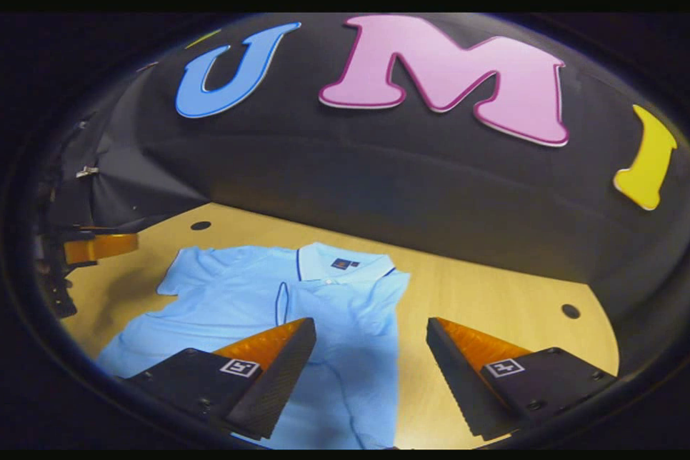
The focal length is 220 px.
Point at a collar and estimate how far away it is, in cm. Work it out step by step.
Position in the image: (317, 254)
Opposite edges: (296, 260), (394, 267)
Span in the image = √((394 - 296)² + (267 - 260)²) = 98 px
Actual span ≈ 19.0 cm
Depth = focal length × actual span / span in the image = 220 × 19.0 / 98 = 42.7 cm
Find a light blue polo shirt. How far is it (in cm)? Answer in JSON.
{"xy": [247, 288], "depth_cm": 30.7}
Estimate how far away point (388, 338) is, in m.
0.274
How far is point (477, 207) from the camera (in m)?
0.351
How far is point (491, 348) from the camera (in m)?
0.089
